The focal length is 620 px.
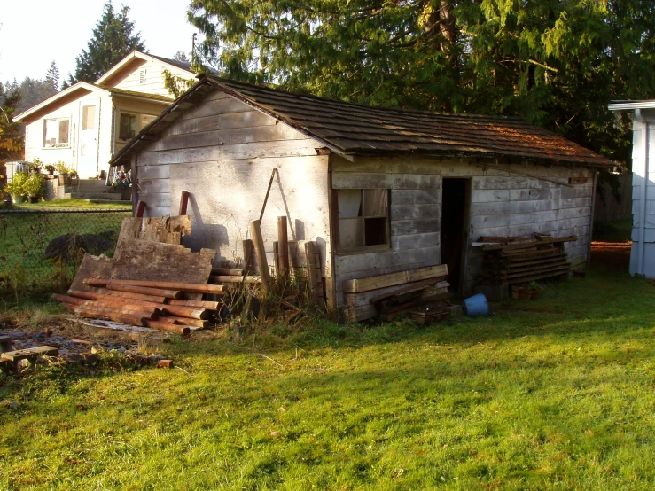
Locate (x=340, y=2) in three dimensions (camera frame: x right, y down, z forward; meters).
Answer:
(0.39, -7.21, 18.39)

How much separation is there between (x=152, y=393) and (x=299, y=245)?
12.8 feet

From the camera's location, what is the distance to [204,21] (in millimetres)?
19797

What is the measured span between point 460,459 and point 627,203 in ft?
91.5

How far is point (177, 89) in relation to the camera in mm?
21969

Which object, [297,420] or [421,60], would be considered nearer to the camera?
[297,420]

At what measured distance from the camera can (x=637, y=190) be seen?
571 inches

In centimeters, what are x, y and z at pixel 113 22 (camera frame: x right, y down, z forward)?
(-2183, -2278, 6341)

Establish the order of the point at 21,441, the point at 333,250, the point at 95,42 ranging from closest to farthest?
1. the point at 21,441
2. the point at 333,250
3. the point at 95,42

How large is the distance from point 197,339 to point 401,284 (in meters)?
3.47

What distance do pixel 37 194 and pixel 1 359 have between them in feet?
65.1

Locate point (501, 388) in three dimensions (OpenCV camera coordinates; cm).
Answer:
(175, 144, 625)

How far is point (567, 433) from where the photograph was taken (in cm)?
508

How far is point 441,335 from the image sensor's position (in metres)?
8.93

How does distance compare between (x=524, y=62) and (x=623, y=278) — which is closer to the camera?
(x=623, y=278)

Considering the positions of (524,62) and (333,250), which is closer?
(333,250)

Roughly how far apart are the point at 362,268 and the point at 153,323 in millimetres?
3204

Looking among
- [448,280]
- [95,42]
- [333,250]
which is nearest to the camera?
[333,250]

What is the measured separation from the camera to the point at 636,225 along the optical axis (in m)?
14.6

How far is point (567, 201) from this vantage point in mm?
14930

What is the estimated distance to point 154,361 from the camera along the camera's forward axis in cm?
713

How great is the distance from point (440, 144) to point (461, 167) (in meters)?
0.94

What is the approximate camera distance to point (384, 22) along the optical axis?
17.8 meters
